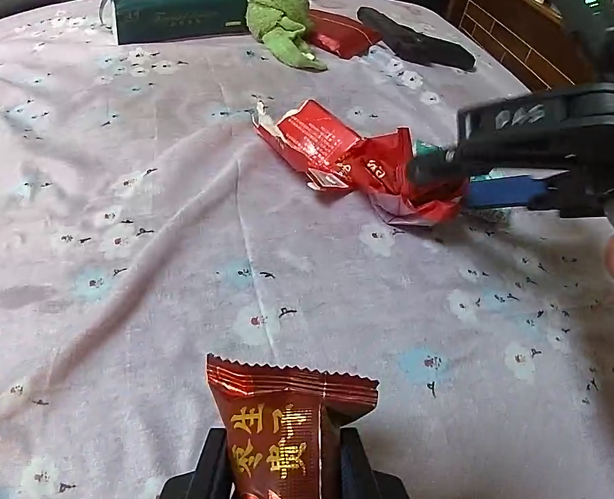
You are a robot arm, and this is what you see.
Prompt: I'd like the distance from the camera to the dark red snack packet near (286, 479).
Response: ~8.8 cm

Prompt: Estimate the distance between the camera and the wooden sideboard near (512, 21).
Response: ~91.8 cm

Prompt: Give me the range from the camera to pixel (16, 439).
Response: ~13.8 cm

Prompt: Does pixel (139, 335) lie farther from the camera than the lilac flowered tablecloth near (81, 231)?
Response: no

